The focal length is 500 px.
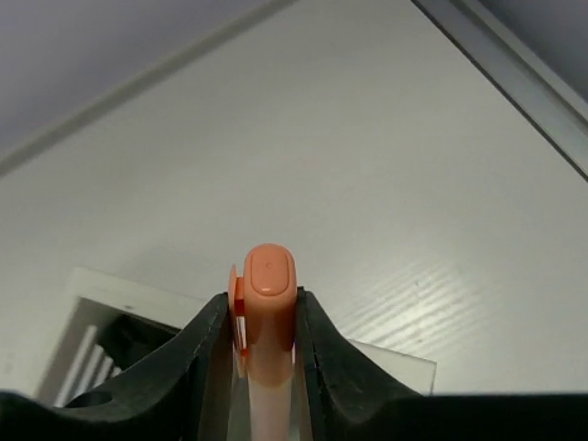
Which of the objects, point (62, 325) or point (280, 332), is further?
point (62, 325)

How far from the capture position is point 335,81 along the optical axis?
439 millimetres

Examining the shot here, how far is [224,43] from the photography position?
493 millimetres

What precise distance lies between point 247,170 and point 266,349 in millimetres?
288

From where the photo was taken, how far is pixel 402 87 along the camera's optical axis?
42.0cm

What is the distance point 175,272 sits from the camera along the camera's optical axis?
15.47 inches

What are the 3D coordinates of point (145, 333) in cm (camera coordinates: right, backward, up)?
(-7.9, -25.9, -6.0)

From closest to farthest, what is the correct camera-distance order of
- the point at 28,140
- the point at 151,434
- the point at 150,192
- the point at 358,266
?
the point at 151,434 → the point at 358,266 → the point at 150,192 → the point at 28,140

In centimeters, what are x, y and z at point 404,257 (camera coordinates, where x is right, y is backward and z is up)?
(7.9, -35.7, -2.7)

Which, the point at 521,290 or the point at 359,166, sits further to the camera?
the point at 359,166

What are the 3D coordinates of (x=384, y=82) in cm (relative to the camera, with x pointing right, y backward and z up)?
(7.6, -42.7, 11.6)

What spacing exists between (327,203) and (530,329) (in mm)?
166

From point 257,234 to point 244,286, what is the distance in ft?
0.829

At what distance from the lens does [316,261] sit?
37.0cm

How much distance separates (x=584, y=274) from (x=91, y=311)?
30.4 cm

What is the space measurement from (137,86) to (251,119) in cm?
13.7

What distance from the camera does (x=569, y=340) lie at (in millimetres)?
309

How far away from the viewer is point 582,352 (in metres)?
0.305

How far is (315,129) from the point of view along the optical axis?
1.385 feet

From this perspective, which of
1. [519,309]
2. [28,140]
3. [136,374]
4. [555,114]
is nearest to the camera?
[136,374]

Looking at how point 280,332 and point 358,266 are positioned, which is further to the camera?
point 358,266

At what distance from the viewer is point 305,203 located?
394 millimetres

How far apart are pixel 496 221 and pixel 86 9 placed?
0.383 meters
